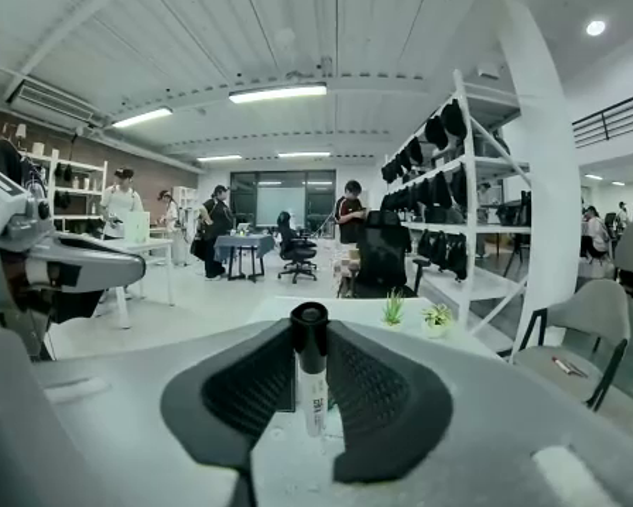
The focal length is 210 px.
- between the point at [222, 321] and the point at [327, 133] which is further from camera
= point at [327, 133]
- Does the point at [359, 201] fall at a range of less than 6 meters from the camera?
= Yep
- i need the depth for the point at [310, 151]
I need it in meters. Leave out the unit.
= 4.06
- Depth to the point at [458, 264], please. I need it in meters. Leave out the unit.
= 1.10
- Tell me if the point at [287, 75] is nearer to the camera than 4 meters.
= Yep
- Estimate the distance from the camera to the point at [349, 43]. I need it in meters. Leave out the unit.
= 1.49
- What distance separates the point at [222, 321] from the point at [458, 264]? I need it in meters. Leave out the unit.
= 2.11
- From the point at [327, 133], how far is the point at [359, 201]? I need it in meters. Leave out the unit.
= 1.92
